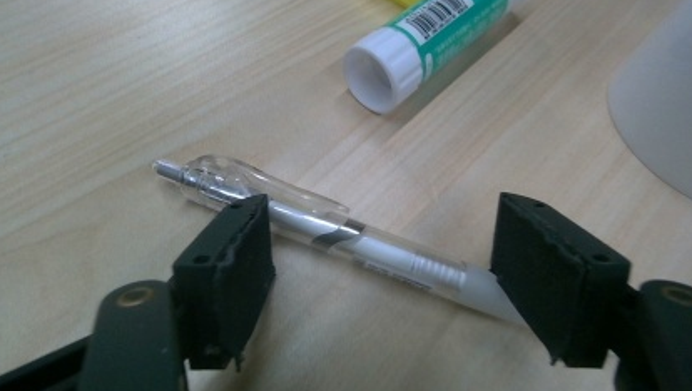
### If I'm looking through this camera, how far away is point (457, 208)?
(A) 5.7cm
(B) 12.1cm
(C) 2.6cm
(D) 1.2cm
(B)

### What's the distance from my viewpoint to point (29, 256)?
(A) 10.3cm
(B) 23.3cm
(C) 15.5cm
(A)

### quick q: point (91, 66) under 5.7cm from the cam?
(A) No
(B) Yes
(A)

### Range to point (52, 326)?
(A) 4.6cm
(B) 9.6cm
(B)

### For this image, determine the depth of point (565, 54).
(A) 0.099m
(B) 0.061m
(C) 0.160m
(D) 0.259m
(C)

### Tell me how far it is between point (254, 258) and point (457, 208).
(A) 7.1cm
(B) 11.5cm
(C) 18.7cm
(A)

